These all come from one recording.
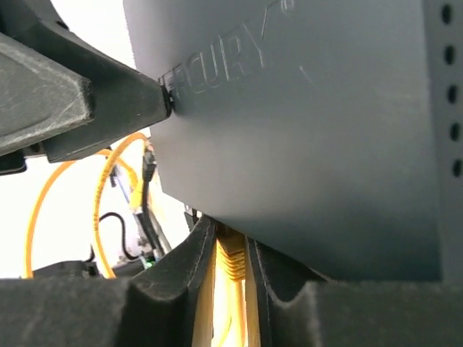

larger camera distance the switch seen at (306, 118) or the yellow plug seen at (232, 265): The yellow plug.
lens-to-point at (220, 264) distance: 14.4 centimeters.
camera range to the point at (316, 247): 7.3 centimeters.
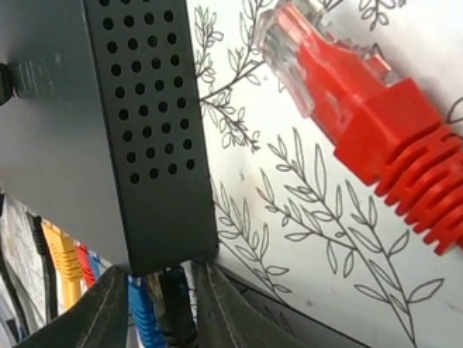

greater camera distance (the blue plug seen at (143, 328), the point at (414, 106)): The blue plug seen at (143, 328).
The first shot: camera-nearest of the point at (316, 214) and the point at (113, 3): The point at (316, 214).
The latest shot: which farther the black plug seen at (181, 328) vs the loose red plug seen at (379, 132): The black plug.
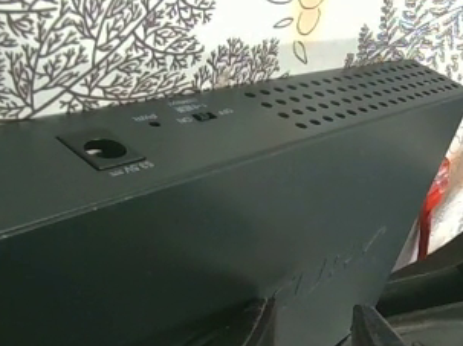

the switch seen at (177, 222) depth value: 10.3 centimeters.
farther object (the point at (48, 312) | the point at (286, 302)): The point at (286, 302).
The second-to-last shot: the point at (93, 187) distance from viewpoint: 13.9 centimeters.
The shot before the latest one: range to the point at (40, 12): 14.3 centimeters.
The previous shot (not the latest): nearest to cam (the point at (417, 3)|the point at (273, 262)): The point at (417, 3).
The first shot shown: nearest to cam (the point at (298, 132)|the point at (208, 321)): The point at (298, 132).
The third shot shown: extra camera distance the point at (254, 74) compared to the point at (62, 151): 4.4 centimeters.
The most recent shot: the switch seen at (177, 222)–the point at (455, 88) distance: 11.3 centimeters.
